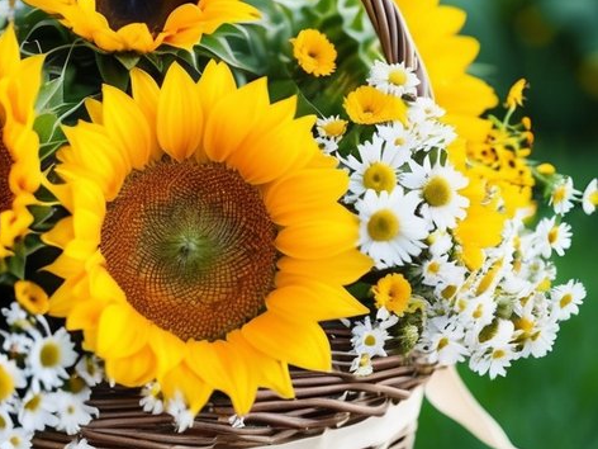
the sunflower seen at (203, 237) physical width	15.4 centimeters
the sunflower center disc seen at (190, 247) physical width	8.5 centimeters
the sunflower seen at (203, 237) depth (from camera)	119.6 centimeters
